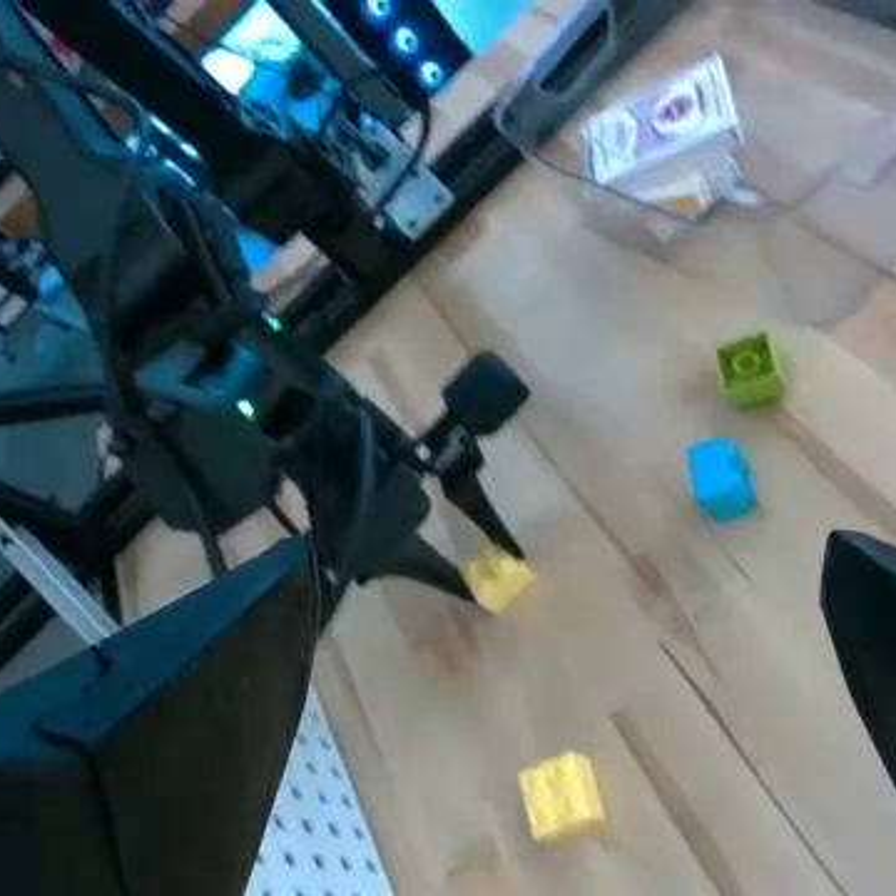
Input: Determine whether the green block at pixel (747, 359) lies to the right or left of the gripper in image coordinates.
(A) right
(B) left
Output: (A)
Input: If the robot picked up the yellow block at pixel (563, 807), would it need to carry it left or right to reach the blue brick at pixel (720, 469)?
(A) left
(B) right
Output: (B)
Input: The yellow block at pixel (563, 807) doesn't move. Which direction in the frame, up or down, does the green block at pixel (747, 359) have to travel to reach it?
(A) down
(B) up
Output: (A)
Input: Considering only the vertical axis of the image, is the blue brick at pixel (720, 469) down or up from the yellow block at pixel (563, 807)?
(A) up
(B) down
Output: (A)
Input: Is 0.5 meters of forward travel too little to carry the fingertips to the point where they line up with the yellow block at pixel (563, 807)?
(A) No
(B) Yes
Output: (A)
Input: Will the fingertips stop short of the blue brick at pixel (720, 469) if the gripper is pushed forward 0.2 meters?
(A) Yes
(B) No
Output: (A)
